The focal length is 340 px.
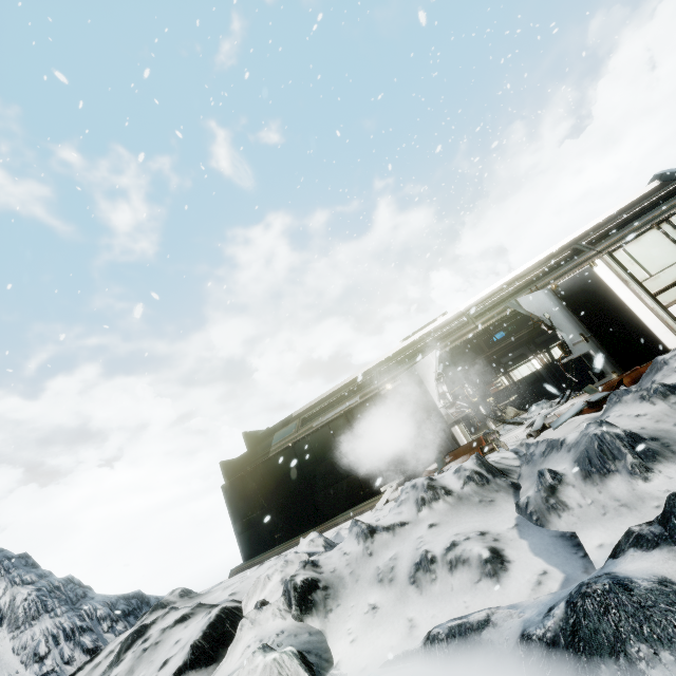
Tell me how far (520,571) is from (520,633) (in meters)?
0.82

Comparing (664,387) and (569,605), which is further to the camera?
(664,387)

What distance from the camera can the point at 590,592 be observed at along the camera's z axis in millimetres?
2533

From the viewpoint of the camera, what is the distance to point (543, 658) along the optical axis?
2553mm

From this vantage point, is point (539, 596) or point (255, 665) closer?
point (539, 596)

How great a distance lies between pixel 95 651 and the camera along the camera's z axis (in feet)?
28.7

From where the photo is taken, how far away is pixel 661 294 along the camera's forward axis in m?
7.96

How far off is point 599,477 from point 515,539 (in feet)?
4.19

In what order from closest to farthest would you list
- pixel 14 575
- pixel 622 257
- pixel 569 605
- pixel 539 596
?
pixel 569 605, pixel 539 596, pixel 622 257, pixel 14 575

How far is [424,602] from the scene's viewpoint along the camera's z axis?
13.2 feet

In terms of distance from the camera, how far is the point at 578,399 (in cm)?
760

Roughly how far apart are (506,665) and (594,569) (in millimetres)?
1280

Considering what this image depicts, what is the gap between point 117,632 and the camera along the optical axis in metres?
9.52

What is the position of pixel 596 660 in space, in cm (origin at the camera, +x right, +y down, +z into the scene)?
(172, 215, 225)

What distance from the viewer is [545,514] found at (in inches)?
169

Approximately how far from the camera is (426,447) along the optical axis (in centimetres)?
993

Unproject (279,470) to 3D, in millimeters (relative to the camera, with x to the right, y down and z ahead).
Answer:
(-2045, 4624, 11789)

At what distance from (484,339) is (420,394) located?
7543 mm

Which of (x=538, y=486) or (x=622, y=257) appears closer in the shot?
(x=538, y=486)

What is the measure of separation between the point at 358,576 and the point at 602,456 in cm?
376

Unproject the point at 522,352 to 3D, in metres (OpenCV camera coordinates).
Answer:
(8.99, 0.70, 16.48)

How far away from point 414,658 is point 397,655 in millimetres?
252

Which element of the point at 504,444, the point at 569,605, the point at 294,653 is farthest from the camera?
the point at 504,444
